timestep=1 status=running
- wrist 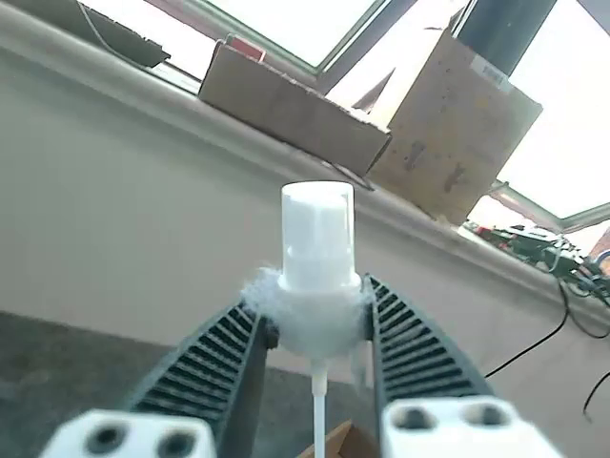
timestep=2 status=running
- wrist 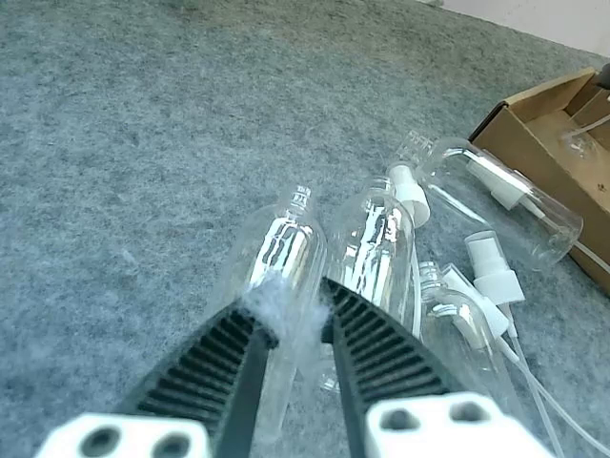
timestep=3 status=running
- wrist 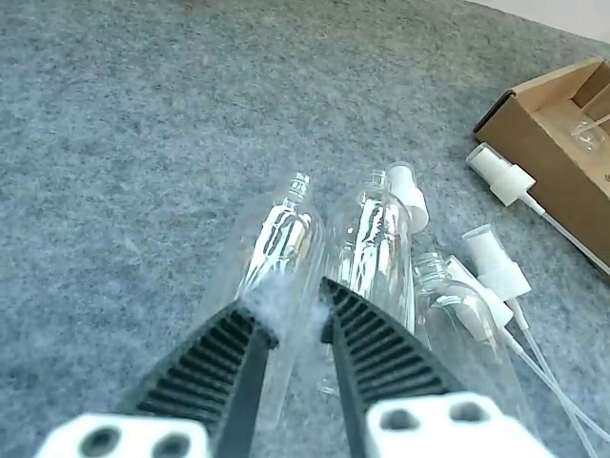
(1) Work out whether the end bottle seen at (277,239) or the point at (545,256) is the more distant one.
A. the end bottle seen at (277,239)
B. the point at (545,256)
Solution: B
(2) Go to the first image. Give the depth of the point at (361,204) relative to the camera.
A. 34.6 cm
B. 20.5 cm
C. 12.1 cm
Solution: A
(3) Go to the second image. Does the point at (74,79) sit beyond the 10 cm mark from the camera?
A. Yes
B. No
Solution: A
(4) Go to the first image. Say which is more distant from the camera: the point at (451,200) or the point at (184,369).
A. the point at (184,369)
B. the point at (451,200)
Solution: B
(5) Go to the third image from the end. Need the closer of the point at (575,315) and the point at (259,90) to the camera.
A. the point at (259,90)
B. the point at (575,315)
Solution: A
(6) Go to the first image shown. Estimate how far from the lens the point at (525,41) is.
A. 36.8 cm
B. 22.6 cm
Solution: A
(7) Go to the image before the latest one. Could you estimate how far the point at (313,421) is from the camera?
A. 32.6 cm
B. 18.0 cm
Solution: B
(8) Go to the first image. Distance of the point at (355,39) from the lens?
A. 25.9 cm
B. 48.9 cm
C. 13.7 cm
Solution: B
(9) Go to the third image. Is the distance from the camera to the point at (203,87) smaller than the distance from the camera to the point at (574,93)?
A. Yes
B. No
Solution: A
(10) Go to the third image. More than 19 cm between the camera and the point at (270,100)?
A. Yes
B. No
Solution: A
